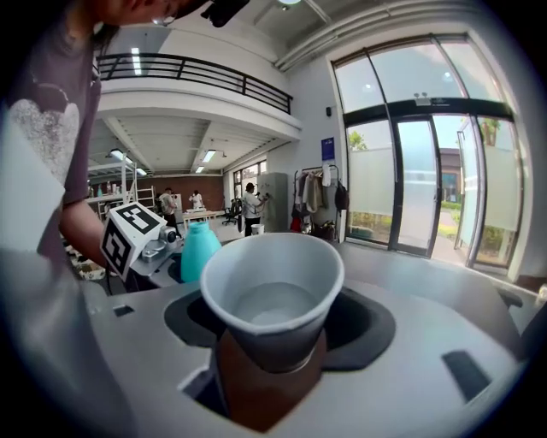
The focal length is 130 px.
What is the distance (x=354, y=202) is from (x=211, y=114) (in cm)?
307.7

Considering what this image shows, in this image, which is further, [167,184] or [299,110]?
[167,184]

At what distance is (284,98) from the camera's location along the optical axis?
8.894 feet

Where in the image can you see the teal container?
[197,249]

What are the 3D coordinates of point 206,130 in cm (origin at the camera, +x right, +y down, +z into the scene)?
(-149.6, -180.5, 230.3)

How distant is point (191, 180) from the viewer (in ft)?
19.151

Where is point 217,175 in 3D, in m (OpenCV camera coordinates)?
(-3.195, -2.095, 6.589)

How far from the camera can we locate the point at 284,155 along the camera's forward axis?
11.167 feet

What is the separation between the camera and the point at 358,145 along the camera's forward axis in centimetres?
212.9

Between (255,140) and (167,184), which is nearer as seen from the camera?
(255,140)

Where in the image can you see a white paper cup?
(271, 298)

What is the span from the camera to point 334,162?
2300 mm

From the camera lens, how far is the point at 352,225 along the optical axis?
8.181 ft

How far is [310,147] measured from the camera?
268.8 cm

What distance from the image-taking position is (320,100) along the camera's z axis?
2239mm

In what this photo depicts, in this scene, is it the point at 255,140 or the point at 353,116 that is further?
the point at 255,140

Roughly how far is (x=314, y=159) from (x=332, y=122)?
866 millimetres

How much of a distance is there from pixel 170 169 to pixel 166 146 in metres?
2.930

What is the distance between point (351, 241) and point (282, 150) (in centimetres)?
294.9
